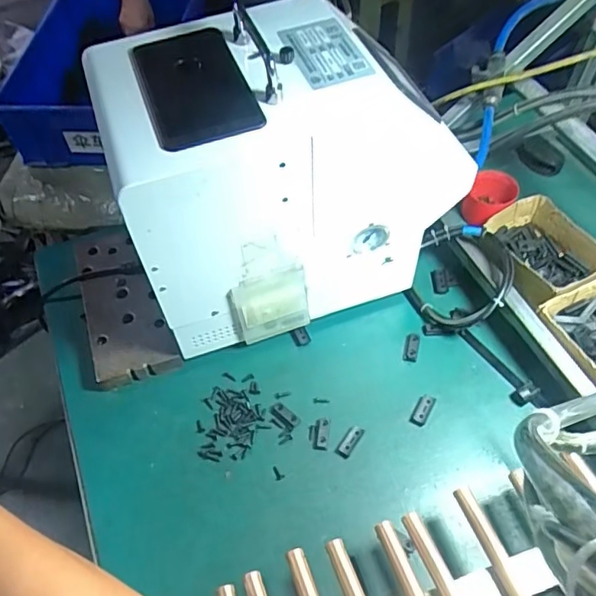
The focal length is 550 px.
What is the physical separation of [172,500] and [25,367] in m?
1.334

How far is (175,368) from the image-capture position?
26.26 inches

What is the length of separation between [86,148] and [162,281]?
85.7 cm

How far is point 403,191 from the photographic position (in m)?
0.563

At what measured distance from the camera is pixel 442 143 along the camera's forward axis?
55.9 centimetres

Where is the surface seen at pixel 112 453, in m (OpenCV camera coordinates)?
(-0.214, 0.180, 0.614)

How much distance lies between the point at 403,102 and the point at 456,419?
33.6 centimetres

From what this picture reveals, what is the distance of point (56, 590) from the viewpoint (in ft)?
1.055

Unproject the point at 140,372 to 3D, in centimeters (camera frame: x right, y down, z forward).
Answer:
(-19.2, 9.1, 65.6)

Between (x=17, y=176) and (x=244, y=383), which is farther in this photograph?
(x=17, y=176)

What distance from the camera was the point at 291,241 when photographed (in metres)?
0.563

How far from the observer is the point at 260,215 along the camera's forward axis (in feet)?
1.704

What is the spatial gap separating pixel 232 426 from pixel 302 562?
0.192m

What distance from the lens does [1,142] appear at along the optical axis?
7.757 feet

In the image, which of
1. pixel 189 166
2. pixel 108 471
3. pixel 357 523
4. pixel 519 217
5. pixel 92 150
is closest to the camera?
pixel 189 166

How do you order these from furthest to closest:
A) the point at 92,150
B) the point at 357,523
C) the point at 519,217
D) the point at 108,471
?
the point at 92,150 → the point at 519,217 → the point at 108,471 → the point at 357,523

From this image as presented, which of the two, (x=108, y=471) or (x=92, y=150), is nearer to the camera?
(x=108, y=471)

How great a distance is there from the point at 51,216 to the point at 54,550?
39.83 inches

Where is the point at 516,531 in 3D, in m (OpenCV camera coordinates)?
(0.219, 0.234, 0.540)

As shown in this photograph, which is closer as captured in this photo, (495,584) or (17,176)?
(495,584)

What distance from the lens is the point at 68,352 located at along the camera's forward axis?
71.0 centimetres

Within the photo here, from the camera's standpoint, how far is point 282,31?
576mm

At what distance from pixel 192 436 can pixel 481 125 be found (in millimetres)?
546
